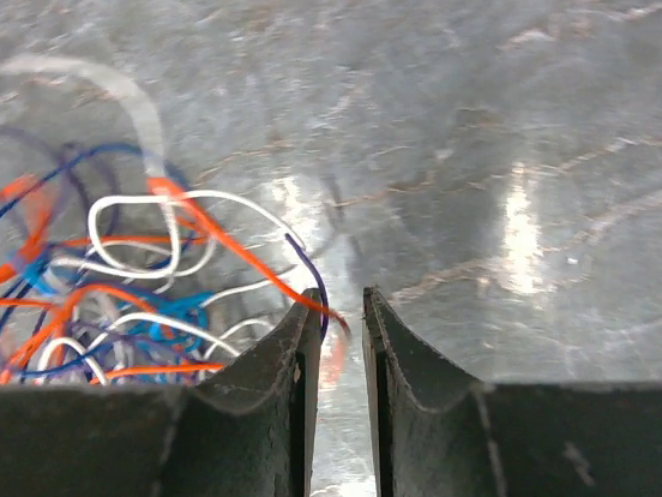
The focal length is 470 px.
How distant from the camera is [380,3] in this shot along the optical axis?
0.487ft

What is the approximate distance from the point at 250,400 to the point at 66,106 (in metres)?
0.169

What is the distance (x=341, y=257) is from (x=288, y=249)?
20 millimetres

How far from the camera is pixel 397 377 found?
0.082 metres

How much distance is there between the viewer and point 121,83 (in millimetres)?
178

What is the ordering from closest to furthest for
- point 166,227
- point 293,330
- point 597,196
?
point 293,330
point 597,196
point 166,227

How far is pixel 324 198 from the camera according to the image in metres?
0.167

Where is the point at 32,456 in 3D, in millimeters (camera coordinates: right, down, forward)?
(-20, 14, 32)

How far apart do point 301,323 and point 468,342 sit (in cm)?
7.6

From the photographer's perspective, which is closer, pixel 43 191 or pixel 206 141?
pixel 206 141

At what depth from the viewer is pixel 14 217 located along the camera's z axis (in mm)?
205

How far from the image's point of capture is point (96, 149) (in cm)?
18.7

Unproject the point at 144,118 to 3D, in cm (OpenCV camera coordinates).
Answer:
(-7.1, -4.9, 17.9)

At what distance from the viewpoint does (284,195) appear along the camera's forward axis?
0.560 ft

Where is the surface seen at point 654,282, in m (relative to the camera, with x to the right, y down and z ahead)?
(0.103, 0.011, 0.145)

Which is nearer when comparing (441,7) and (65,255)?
(441,7)

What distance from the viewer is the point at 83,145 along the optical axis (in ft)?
0.619

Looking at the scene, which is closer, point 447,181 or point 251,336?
point 447,181

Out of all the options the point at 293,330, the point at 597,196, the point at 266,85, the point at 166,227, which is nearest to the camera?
the point at 293,330

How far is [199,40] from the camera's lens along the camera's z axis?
167mm

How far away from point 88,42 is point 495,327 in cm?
18.3

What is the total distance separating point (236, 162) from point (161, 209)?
38mm

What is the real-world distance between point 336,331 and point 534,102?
10.4 centimetres
